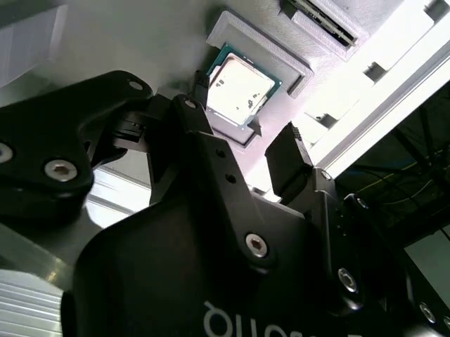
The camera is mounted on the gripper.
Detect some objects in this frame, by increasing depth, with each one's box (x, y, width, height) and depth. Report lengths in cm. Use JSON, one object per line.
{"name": "gray plastic slot holder", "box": [283, 0, 86, 61], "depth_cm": 12.1}
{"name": "gray plastic slot holder", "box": [207, 11, 107, 87], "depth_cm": 15.0}

